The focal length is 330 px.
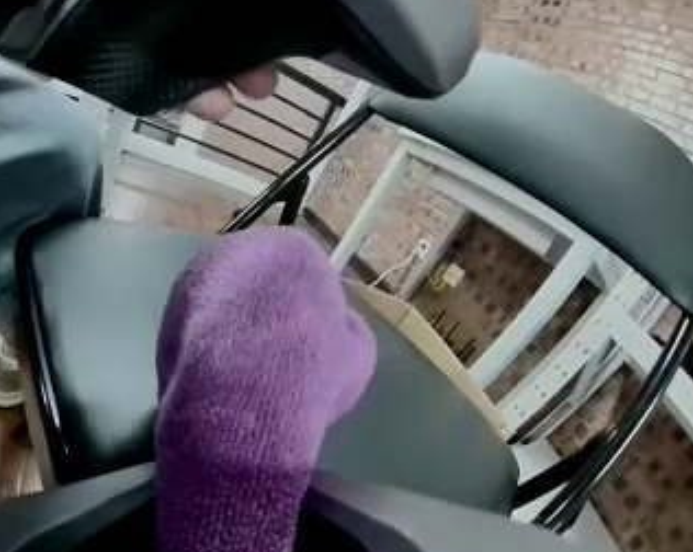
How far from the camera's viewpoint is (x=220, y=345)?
0.217 ft

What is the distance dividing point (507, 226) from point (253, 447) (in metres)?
1.06

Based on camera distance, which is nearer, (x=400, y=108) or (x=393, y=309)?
(x=400, y=108)

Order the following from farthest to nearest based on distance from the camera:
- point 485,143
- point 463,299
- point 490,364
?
point 463,299 > point 490,364 > point 485,143

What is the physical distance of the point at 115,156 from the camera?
33.14 inches

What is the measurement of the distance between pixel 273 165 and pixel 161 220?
153.2cm

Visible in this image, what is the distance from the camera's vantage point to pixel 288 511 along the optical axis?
0.06m

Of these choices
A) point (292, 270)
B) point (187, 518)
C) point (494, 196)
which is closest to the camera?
point (187, 518)

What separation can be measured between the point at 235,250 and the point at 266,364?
30 millimetres

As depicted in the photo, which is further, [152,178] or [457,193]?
[152,178]

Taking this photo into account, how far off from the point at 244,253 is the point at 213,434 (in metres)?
0.04

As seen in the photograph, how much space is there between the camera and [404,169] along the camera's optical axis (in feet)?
4.34

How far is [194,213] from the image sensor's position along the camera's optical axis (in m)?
1.51

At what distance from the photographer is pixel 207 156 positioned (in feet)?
7.58

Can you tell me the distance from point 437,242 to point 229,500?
172.6 centimetres

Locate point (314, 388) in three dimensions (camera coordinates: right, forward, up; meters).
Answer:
(-0.006, 0.073, -0.026)

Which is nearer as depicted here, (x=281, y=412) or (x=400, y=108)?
(x=281, y=412)

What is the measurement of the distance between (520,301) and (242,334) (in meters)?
1.52

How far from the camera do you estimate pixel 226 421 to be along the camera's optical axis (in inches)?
2.36

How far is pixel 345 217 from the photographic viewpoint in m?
2.37

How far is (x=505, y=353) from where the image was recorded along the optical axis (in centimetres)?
84.0

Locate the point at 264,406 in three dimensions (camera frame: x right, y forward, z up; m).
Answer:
(-0.016, 0.064, -0.027)

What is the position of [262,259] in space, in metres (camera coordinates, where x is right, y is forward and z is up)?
(-0.021, 0.081, 0.004)
